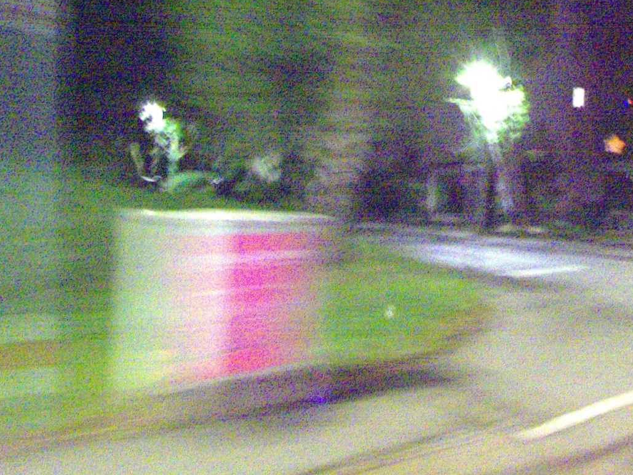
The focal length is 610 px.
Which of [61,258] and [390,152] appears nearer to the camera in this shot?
[61,258]

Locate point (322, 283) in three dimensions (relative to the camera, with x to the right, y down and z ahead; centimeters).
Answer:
(9, 48, 675)

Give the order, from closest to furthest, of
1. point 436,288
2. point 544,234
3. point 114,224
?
point 436,288, point 114,224, point 544,234

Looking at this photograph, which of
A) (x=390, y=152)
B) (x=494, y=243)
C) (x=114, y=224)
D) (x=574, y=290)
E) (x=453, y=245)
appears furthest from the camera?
(x=390, y=152)

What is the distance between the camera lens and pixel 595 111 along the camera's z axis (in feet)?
114

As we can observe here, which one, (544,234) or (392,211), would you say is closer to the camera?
(544,234)

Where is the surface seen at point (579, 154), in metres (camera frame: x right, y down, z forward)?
(15.54, -4.69, 34.21)

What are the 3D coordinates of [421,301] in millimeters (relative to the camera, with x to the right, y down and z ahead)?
(1133, 662, 6441)

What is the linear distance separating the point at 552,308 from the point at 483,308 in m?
1.29

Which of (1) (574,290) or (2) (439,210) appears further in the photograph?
(2) (439,210)

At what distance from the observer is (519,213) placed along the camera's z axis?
80.9 ft

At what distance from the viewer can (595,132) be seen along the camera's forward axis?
35.0m

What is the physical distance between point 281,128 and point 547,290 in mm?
5138

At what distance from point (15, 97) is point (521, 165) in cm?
2022

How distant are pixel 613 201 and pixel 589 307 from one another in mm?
23064

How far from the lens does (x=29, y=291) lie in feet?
19.0

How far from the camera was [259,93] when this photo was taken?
6.39 metres

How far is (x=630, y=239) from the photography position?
20084 millimetres

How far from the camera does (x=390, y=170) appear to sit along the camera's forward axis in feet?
126

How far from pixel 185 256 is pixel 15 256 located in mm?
3249

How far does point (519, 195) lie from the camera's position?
24.6 metres

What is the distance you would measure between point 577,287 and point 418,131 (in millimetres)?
4249

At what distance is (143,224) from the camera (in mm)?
8443
